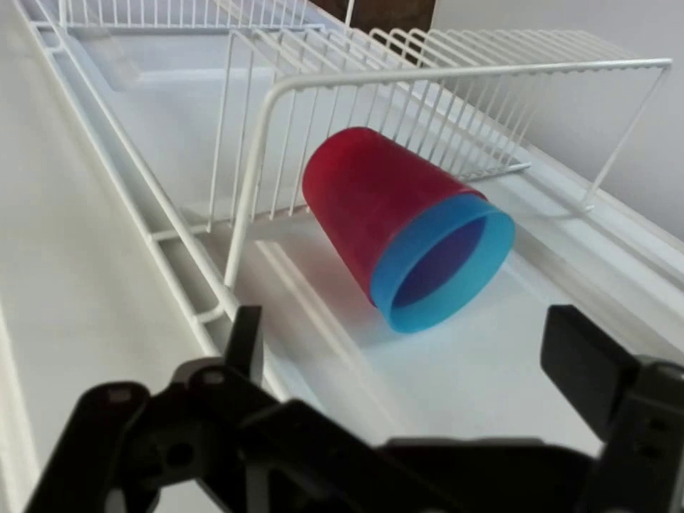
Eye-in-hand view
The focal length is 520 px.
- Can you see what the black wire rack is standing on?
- The wire rack is white, not black.
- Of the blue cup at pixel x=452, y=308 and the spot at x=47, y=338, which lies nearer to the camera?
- The spot at x=47, y=338.
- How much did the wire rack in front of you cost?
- I can't tell the rack's price from a photo.
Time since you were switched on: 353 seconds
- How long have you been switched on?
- I have been switched on for 353 seconds.
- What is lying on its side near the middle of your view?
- It is a red cup with a blue one nested inside it.
